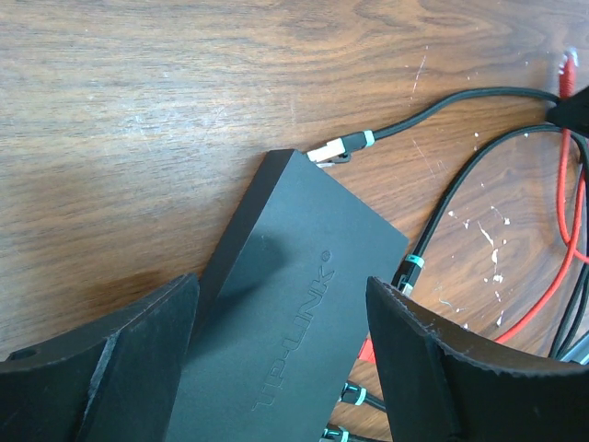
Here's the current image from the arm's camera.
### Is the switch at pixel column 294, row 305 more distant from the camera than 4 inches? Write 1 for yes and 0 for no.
1

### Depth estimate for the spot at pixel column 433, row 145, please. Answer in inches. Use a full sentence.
From where the picture was taken, the spot at pixel column 433, row 145 is about 10.2 inches away.

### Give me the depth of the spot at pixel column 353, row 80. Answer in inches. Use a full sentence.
The distance from the camera to the spot at pixel column 353, row 80 is 8.3 inches.

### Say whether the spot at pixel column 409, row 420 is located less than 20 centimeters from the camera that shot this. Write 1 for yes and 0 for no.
1

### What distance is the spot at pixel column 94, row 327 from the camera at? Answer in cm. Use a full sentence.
In this image, the depth of the spot at pixel column 94, row 327 is roughly 8.9 centimeters.

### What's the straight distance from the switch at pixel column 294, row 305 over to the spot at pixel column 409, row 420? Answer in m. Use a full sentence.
The Euclidean distance from the switch at pixel column 294, row 305 to the spot at pixel column 409, row 420 measures 0.091 meters.

